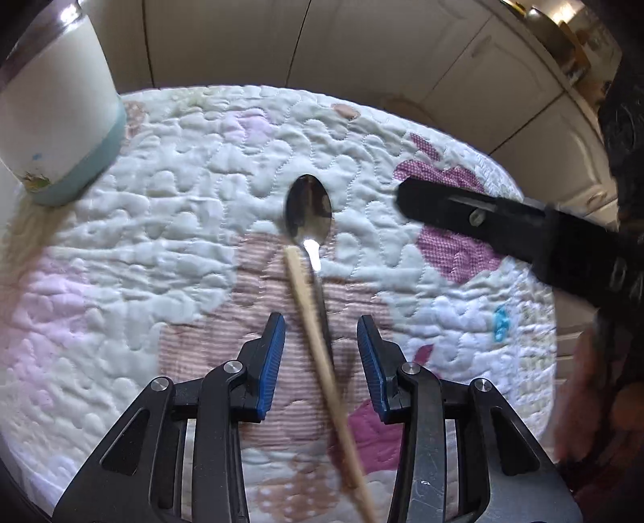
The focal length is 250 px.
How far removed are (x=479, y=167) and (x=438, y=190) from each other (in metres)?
0.208

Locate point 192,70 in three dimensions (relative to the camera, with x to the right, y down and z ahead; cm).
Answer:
(-39.1, -59.9, 52.0)

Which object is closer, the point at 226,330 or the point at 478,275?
the point at 226,330

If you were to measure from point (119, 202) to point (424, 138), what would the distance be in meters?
0.254

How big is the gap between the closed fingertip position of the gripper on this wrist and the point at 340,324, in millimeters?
13

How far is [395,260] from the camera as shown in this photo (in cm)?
15.6

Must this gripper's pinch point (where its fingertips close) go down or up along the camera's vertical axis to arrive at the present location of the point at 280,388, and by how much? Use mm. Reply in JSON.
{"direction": "down", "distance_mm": 30}

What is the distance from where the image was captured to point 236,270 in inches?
4.97

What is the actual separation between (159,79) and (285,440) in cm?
94.7

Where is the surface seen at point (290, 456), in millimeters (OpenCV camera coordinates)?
(-15, 106, 105)

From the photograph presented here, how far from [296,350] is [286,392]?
2.3 cm

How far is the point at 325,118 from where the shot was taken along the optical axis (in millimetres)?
173

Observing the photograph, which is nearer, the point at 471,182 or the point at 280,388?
the point at 280,388

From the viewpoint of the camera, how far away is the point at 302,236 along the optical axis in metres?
0.140

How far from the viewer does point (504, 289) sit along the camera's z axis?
0.180 m

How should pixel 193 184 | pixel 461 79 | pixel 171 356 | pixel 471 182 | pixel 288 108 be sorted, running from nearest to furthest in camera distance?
1. pixel 171 356
2. pixel 193 184
3. pixel 288 108
4. pixel 471 182
5. pixel 461 79

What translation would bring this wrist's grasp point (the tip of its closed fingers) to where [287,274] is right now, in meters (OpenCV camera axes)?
(-0.016, -0.028, 0.004)

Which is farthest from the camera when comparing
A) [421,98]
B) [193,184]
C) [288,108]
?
[421,98]

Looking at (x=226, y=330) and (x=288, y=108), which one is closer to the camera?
(x=226, y=330)

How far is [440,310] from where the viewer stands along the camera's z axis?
15.5 cm

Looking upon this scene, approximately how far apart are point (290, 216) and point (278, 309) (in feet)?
0.170

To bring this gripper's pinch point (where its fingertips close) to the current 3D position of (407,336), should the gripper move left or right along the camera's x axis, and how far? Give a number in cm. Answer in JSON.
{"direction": "right", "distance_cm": 5.6}

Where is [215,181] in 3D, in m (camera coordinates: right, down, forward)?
(-0.062, -0.050, 0.136)

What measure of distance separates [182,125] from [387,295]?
0.186m

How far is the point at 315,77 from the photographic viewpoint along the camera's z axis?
614 millimetres

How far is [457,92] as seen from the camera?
59.8 centimetres

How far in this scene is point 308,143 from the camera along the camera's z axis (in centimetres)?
16.3
